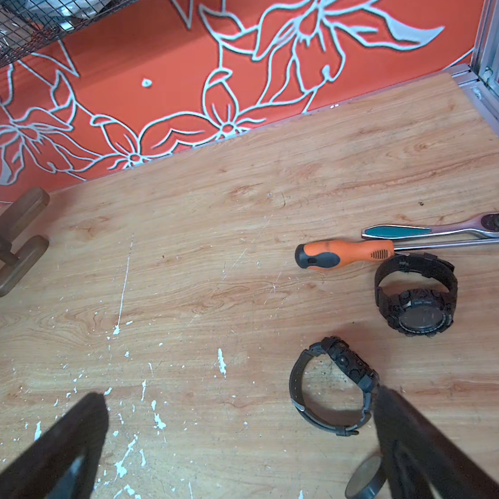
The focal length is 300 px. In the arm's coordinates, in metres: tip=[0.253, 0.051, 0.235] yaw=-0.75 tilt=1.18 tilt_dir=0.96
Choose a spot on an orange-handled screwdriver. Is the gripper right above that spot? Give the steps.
Orange-handled screwdriver: pixel (341, 254)
Going straight down, the gripper lands at: (328, 467)
Offset right in the image ≈ 0.050 m
Offset up in the image ≈ 0.185 m
Image right, in the arm's axes = (cos(yaw), sin(yaw)) = (cos(-0.75), sin(-0.75)) = (0.732, -0.682)
Image up, in the arm's axes = (-sin(yaw), cos(yaw)) = (0.682, 0.732)
Move = offset right × image right + offset up × image up = 0.050 × (0.732, -0.682) + 0.185 × (0.682, 0.732) = (0.163, 0.101) m
Target = tip + move = (0.253, 0.051) + (0.163, 0.101) = (0.416, 0.152) m
Length of the move = √(0.163² + 0.101²) = 0.192 m
Lined up (within 0.02 m)? 0.192 ≥ 0.02, so no
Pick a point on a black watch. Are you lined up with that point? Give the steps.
Black watch: pixel (349, 362)
Going straight down, the gripper lands at: (328, 467)
Offset right in the image ≈ 0.036 m
Offset up in the image ≈ 0.065 m
Image right, in the arm's axes = (cos(yaw), sin(yaw)) = (cos(-0.75), sin(-0.75)) = (0.732, -0.682)
Image up, in the arm's axes = (-sin(yaw), cos(yaw)) = (0.682, 0.732)
Move = offset right × image right + offset up × image up = 0.036 × (0.732, -0.682) + 0.065 × (0.682, 0.732) = (0.071, 0.023) m
Target = tip + move = (0.253, 0.051) + (0.071, 0.023) = (0.324, 0.074) m
Length of the move = √(0.071² + 0.023²) = 0.075 m
Lined up (within 0.02 m)? 0.075 ≥ 0.02, so no
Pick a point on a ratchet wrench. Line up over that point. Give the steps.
Ratchet wrench: pixel (470, 224)
Going straight down, the gripper lands at: (328, 467)
Offset right in the image ≈ 0.194 m
Offset up in the image ≈ 0.203 m
Image right, in the arm's axes = (cos(yaw), sin(yaw)) = (cos(-0.75), sin(-0.75)) = (0.732, -0.682)
Image up, in the arm's axes = (-sin(yaw), cos(yaw)) = (0.682, 0.732)
Move = offset right × image right + offset up × image up = 0.194 × (0.732, -0.682) + 0.203 × (0.682, 0.732) = (0.280, 0.016) m
Target = tip + move = (0.253, 0.051) + (0.280, 0.016) = (0.533, 0.067) m
Length of the move = √(0.280² + 0.016²) = 0.280 m
Already lined up (within 0.02 m)? 0.280 ≥ 0.02, so no
